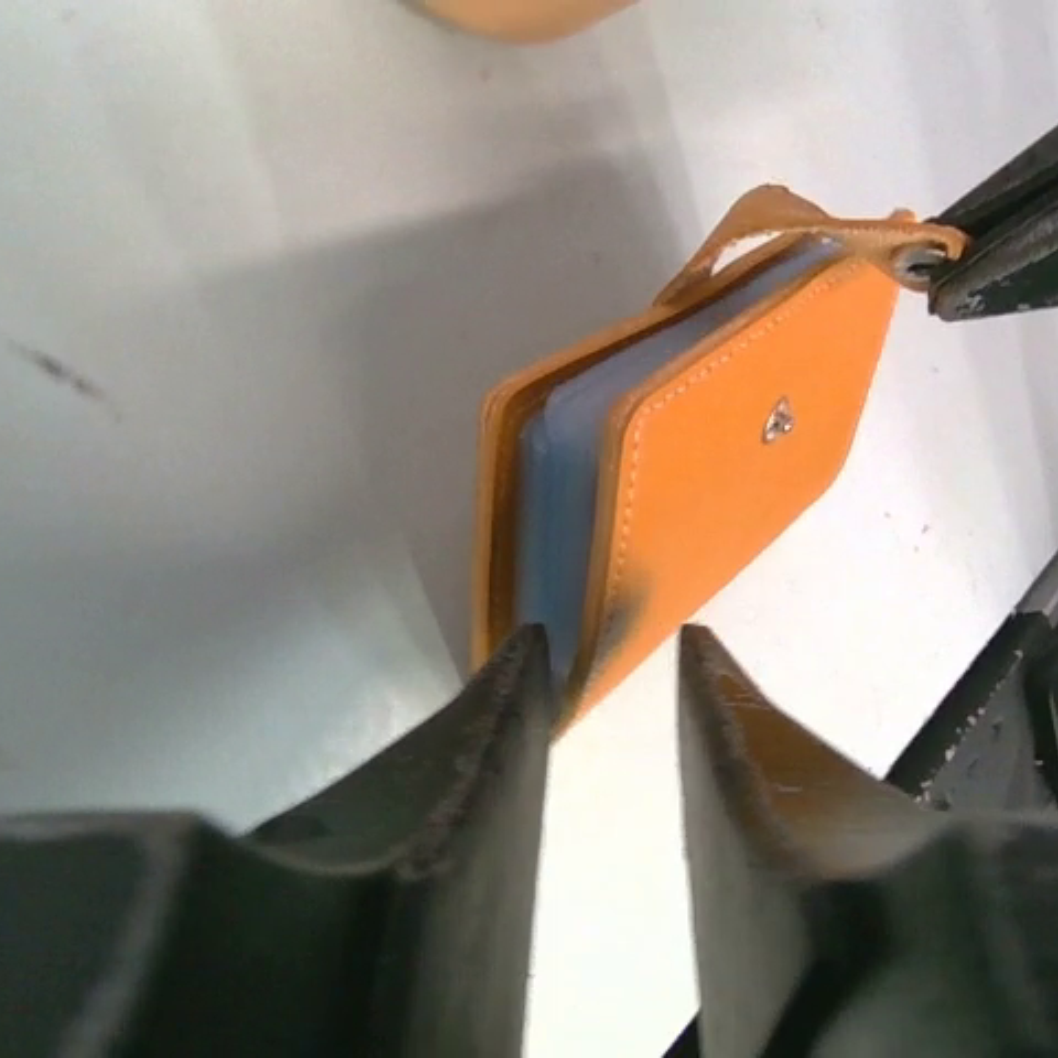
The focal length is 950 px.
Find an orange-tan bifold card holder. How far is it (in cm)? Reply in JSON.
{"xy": [666, 439], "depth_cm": 13.1}
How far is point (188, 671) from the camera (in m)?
0.134
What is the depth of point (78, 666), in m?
0.123
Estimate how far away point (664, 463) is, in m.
0.133
